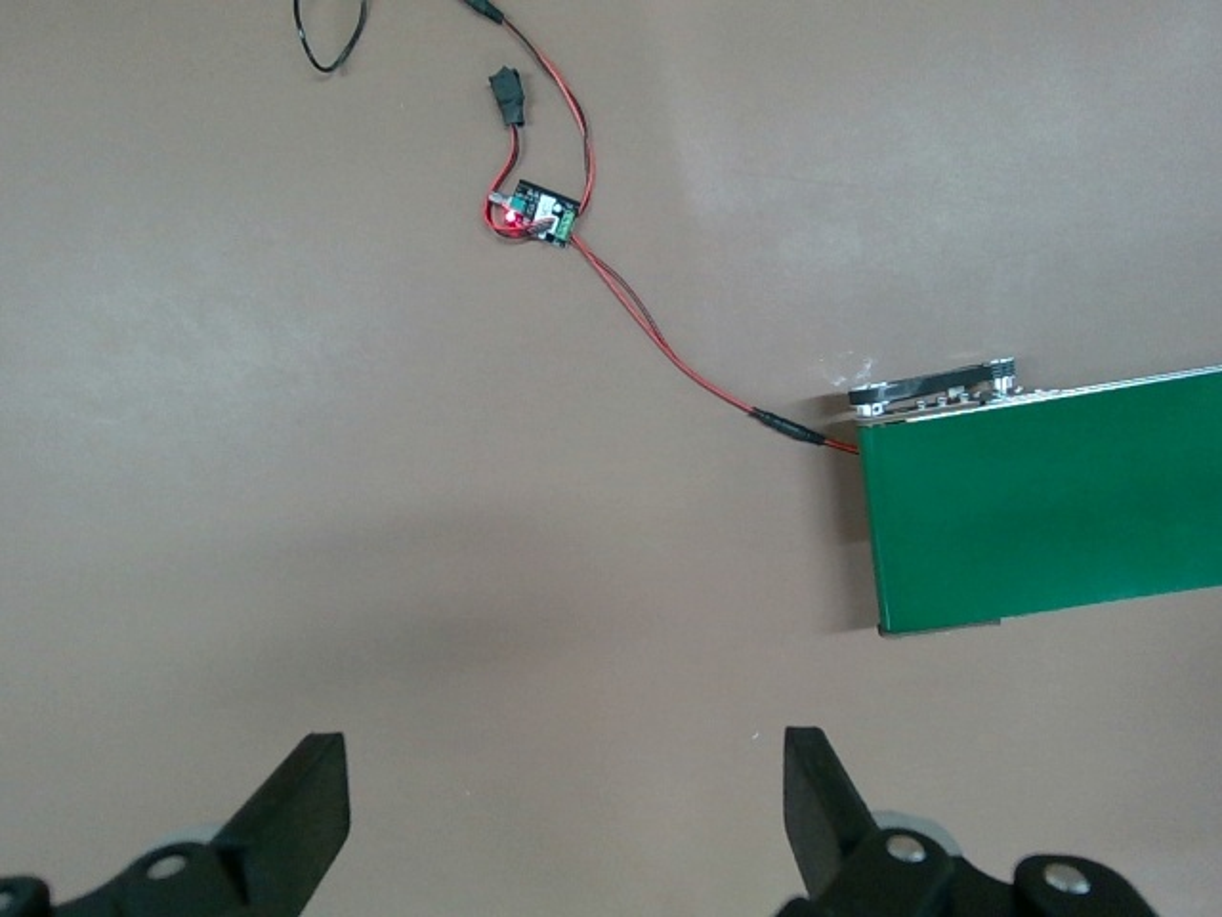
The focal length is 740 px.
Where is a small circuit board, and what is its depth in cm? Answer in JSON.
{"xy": [537, 205], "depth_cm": 54.3}
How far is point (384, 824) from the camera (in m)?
0.639
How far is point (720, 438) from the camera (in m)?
0.574
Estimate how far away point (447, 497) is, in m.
0.591
